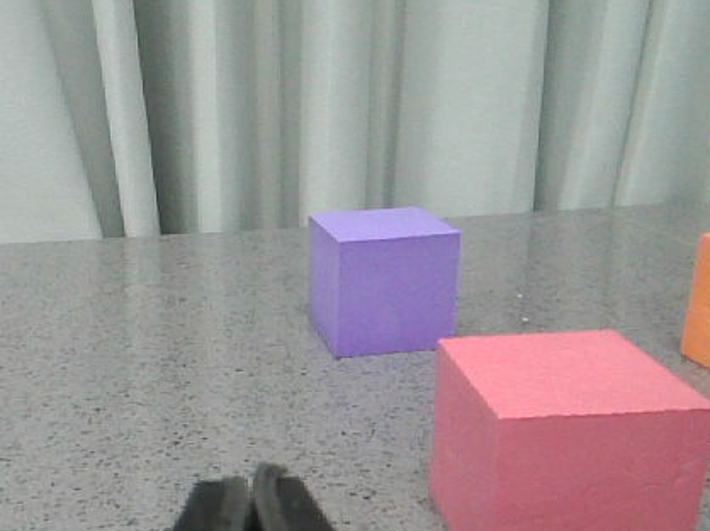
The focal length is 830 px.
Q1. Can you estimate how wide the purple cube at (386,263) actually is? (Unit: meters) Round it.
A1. Something like 0.08 m.

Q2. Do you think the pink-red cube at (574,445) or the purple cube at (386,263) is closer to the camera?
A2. It's the pink-red cube.

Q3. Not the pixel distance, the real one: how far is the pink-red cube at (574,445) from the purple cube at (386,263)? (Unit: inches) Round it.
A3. About 7 in, straight-line.

